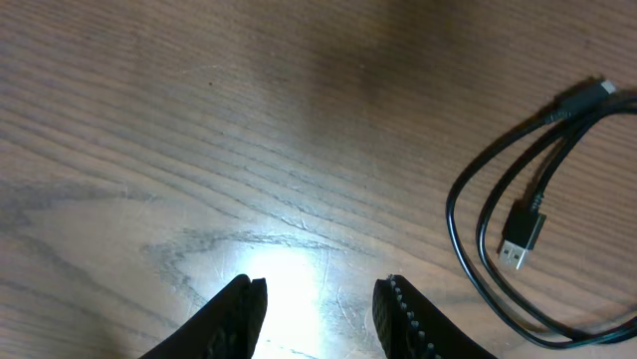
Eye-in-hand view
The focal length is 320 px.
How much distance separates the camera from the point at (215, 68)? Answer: 16.3 centimetres
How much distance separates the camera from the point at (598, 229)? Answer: 18.8 centimetres
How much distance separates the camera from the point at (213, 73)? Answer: 16.4 centimetres
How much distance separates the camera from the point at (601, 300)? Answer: 19.8 centimetres
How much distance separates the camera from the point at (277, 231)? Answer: 18.3 centimetres
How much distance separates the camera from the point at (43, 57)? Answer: 15.9 centimetres
